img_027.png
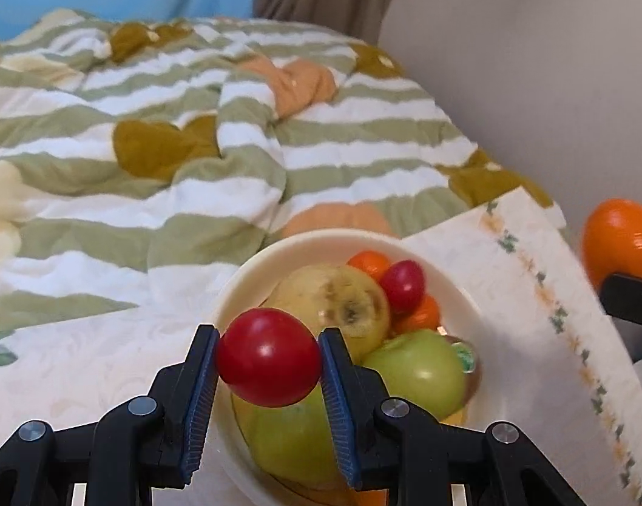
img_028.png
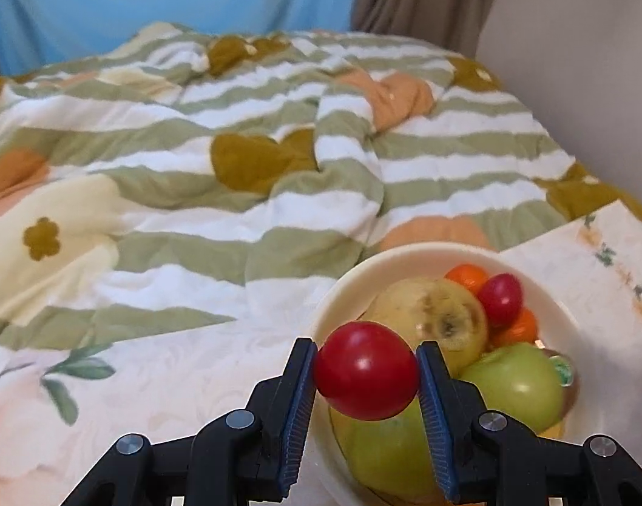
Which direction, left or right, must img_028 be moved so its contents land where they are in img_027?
left
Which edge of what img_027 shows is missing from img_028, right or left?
right
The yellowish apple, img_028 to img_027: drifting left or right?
left
